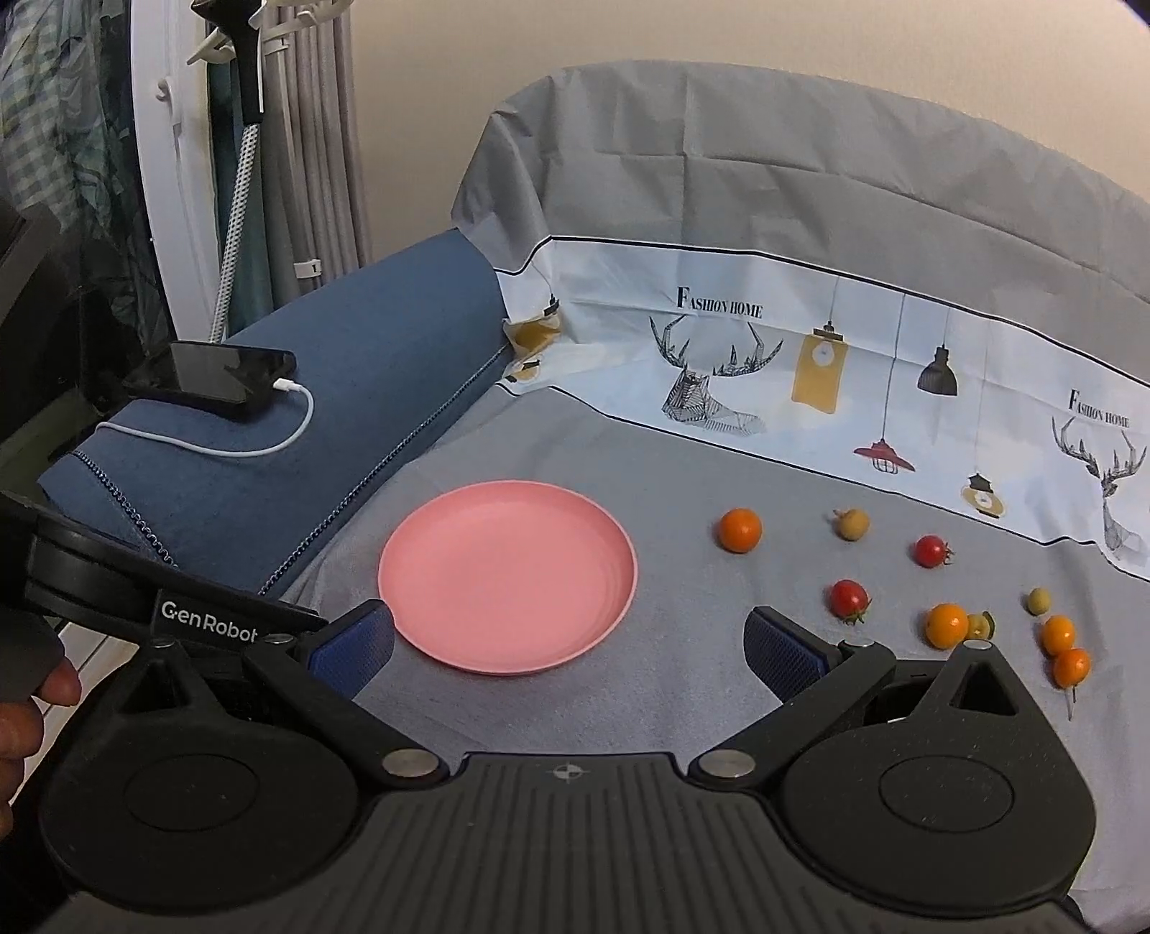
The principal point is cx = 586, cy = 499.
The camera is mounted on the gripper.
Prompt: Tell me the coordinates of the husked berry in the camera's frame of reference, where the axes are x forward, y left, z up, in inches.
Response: (13.9, -13.7, -4.8)

